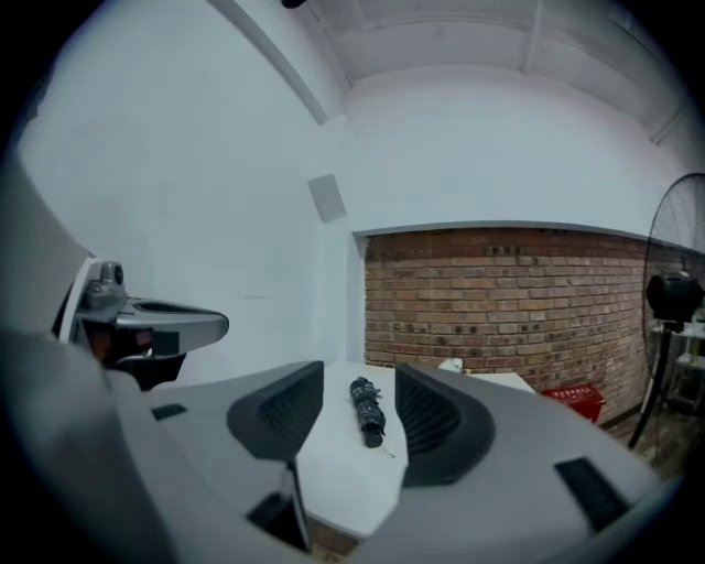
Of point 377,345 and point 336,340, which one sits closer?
point 336,340

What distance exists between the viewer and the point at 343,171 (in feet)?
2.584

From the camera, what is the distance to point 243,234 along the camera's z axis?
0.464 meters

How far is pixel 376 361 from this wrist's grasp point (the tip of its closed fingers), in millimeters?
909

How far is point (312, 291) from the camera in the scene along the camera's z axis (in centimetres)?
79.1

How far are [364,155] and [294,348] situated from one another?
1146mm

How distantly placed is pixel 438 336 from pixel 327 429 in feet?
2.307

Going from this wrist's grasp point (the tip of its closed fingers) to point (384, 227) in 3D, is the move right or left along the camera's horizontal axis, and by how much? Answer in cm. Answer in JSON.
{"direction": "right", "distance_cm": 14.6}

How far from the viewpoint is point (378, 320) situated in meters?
0.931

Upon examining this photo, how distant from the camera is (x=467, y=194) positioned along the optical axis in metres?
0.679

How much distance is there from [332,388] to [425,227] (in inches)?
32.15

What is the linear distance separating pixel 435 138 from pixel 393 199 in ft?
1.653

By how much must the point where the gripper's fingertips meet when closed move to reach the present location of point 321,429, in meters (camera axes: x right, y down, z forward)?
(-0.080, 0.302, 0.209)

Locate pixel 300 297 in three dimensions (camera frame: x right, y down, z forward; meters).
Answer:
(-0.254, 0.077, 0.714)

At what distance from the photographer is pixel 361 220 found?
86.5 centimetres

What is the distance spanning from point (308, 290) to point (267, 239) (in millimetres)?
307

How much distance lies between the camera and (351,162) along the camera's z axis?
897mm

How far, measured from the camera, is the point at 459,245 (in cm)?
81.5

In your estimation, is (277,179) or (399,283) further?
(399,283)

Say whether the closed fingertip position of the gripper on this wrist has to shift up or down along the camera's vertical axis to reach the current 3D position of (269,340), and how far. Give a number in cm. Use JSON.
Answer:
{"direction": "down", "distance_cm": 16.4}

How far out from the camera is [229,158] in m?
0.379

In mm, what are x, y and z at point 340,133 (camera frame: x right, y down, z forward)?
(-93, -829, 757)

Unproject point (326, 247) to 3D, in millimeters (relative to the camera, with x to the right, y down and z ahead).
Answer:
(-163, -176, 858)

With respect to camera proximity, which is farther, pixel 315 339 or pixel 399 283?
pixel 399 283

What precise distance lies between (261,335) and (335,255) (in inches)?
19.83
